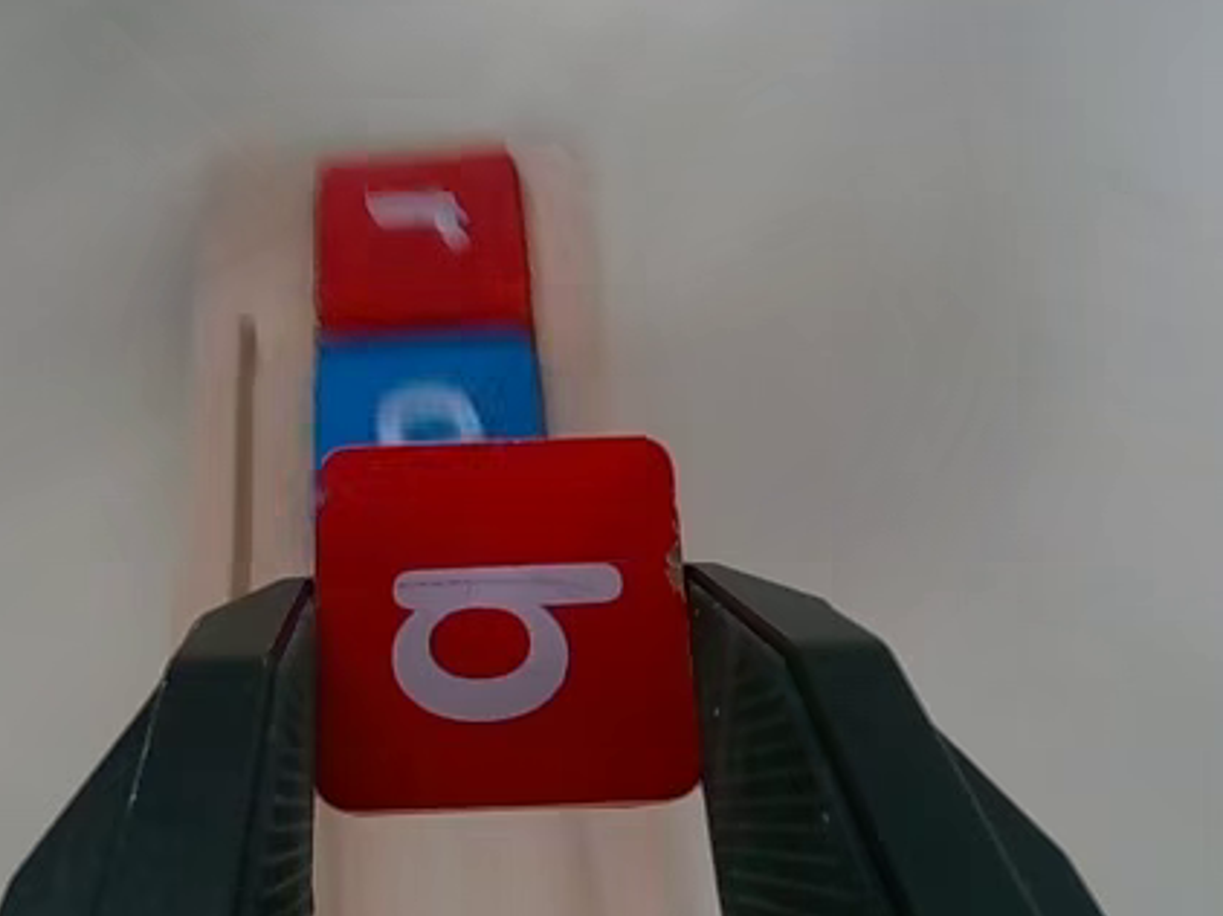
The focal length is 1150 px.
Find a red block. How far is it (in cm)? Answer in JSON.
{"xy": [502, 601], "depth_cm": 10.0}
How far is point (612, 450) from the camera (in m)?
0.106
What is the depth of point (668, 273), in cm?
17.2
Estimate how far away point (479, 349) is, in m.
0.158
